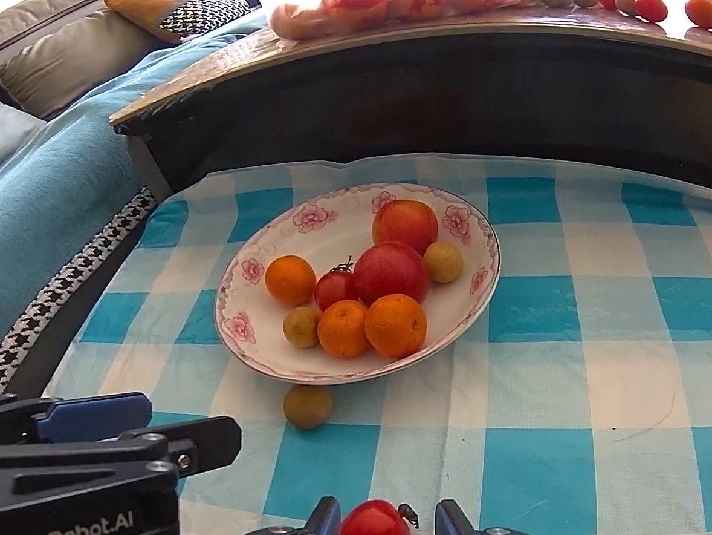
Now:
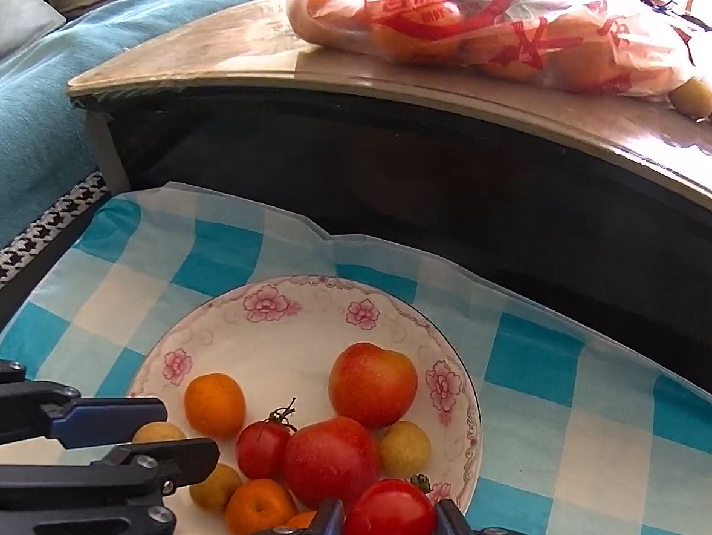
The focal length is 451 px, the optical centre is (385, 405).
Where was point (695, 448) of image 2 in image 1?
[673, 224]
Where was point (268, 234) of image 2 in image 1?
[296, 186]
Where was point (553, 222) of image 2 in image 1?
[491, 95]
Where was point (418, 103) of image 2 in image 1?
[375, 43]
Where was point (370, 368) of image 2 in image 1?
[398, 210]
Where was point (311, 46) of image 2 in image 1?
[293, 42]
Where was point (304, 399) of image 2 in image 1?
hidden
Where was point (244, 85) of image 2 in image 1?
[258, 70]
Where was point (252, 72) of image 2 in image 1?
[261, 61]
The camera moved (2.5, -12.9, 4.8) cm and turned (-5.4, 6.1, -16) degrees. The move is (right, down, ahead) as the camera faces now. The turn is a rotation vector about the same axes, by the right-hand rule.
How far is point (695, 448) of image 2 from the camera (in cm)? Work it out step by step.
Match in image 1: (673, 224)
Lens distortion: too large to triangulate
Depth ≈ 23.8 cm
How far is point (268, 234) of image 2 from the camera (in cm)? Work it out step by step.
Match in image 1: (296, 186)
Lens distortion: too large to triangulate
Depth ≈ 28.3 cm
